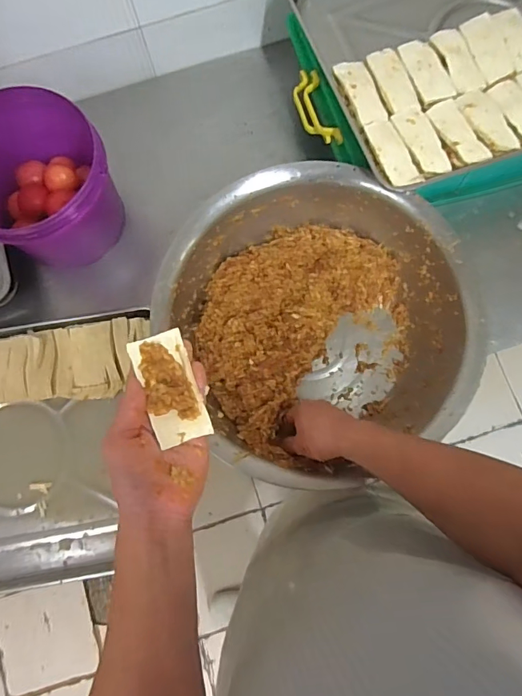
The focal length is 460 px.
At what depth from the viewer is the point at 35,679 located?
136.7 centimetres

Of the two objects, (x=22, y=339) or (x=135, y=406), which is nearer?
(x=135, y=406)

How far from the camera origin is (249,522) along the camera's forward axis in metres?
1.440

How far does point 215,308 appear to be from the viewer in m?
0.739

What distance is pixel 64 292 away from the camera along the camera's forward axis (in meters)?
0.858

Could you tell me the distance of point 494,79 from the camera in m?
0.715

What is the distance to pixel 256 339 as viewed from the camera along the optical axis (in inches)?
27.90

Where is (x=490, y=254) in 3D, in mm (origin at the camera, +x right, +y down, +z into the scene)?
(421, -171, 835)

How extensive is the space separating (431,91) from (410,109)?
1.84 inches

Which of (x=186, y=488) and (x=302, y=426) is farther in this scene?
(x=302, y=426)

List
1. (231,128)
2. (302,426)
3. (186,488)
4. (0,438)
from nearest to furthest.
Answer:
(186,488) → (302,426) → (0,438) → (231,128)

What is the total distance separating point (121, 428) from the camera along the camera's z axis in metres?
0.424

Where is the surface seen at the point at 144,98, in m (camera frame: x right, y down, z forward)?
(-0.209, -0.449, 0.820)

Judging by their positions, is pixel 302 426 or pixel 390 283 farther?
pixel 390 283

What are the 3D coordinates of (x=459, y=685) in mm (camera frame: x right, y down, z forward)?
(108, 183, 247)

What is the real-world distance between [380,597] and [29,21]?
0.945 meters

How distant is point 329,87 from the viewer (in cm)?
71.8

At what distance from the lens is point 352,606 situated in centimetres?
36.8

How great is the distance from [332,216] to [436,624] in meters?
0.638

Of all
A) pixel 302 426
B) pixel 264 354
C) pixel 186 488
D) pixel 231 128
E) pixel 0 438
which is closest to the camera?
pixel 186 488

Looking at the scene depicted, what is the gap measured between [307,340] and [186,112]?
492 millimetres

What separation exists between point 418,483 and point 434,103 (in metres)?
0.576

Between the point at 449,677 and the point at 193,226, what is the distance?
605 mm
